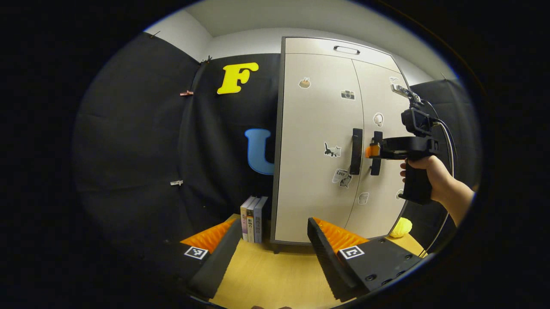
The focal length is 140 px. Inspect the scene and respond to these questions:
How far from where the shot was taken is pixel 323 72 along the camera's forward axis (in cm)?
36.3

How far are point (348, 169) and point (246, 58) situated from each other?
1.083m

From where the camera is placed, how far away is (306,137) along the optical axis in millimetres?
393

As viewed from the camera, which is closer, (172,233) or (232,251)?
(232,251)

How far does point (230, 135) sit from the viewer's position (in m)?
0.831

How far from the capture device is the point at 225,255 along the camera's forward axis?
0.082 m

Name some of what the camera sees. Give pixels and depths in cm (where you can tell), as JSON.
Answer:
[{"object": "cabinet", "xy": [318, 193], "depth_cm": 40.0}, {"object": "pale wood tabletop", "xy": [266, 274]}]

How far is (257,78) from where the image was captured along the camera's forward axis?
790 mm

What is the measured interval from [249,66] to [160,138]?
81.2 cm

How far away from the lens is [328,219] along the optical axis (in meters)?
0.400

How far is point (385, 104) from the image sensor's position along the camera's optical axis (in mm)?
328

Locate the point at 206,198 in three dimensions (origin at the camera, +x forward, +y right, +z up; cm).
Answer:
(86.2, -48.7, -34.6)

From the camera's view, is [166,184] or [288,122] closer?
[288,122]

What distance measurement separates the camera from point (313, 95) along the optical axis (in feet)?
1.240

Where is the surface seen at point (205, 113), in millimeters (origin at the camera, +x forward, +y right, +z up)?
(789, -452, 317)

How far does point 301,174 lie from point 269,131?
0.468m

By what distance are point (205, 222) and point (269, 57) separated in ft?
5.056

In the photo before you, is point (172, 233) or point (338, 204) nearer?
point (338, 204)
